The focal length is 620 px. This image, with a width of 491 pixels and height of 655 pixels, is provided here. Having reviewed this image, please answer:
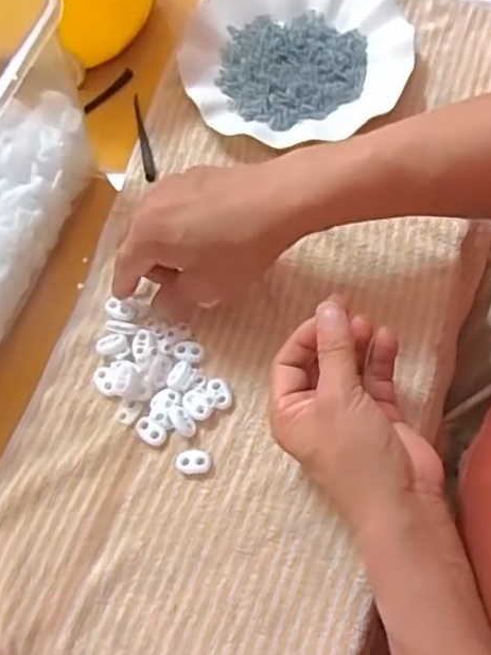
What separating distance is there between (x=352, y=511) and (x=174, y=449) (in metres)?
0.14

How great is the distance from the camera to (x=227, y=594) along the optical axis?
0.38 meters

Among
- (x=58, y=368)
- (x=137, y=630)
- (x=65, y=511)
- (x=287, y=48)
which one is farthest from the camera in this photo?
(x=287, y=48)

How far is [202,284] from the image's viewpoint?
411 mm

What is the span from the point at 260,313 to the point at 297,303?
27 mm

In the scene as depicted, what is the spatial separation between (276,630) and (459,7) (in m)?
0.52

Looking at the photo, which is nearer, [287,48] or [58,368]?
[58,368]

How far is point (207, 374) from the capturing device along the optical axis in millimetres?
435

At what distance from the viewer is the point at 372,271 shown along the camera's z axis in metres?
0.45

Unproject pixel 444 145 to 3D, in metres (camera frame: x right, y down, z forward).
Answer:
(0.117, -0.103, 0.360)

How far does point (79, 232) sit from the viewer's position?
0.56 m

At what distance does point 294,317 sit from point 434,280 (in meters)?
0.11

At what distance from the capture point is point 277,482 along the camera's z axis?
39.9cm

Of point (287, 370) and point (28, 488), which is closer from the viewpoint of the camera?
point (287, 370)

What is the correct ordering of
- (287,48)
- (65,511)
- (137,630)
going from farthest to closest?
1. (287,48)
2. (65,511)
3. (137,630)

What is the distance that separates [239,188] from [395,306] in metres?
0.14

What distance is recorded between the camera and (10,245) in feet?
1.47

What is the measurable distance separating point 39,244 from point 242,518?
9.47 inches

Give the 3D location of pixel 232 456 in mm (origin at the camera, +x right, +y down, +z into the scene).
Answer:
(-6, 88, 412)

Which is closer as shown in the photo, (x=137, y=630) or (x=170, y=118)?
(x=137, y=630)

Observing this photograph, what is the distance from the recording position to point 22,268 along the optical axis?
459 mm

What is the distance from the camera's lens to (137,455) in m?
0.42

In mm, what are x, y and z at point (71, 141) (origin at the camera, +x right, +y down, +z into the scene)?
(-118, -127, 475)
